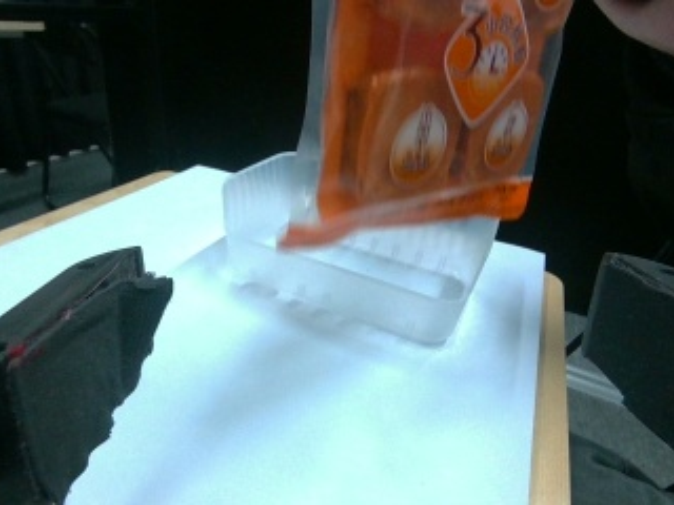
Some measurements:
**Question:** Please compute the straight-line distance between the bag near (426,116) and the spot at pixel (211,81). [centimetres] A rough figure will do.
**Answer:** Close to 132cm.

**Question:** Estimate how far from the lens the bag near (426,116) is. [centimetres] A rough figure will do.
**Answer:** Around 24cm.

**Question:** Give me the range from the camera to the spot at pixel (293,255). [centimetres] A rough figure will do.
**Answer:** It's about 39cm away.

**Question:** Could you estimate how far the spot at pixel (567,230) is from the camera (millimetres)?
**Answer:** Depth: 1102mm.

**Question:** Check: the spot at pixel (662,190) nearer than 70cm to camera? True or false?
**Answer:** true

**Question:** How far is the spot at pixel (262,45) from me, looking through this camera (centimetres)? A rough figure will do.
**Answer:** About 129cm.

